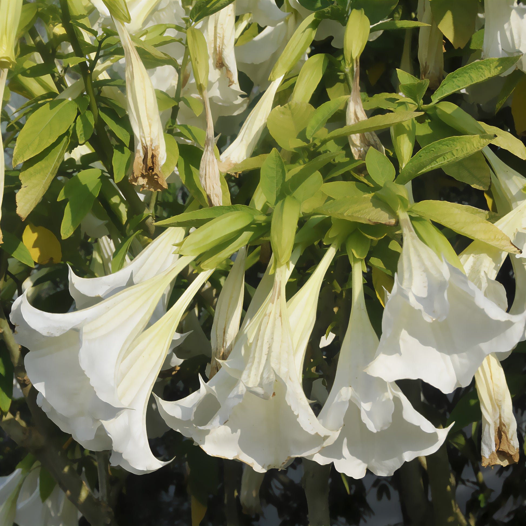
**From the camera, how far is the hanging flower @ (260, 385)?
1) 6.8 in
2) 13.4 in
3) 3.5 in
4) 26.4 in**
4) 26.4 in

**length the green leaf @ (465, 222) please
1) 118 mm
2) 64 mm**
1) 118 mm

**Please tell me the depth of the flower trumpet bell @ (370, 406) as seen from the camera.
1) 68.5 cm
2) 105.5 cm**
1) 68.5 cm

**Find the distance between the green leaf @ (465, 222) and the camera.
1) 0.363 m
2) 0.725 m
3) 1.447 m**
2) 0.725 m

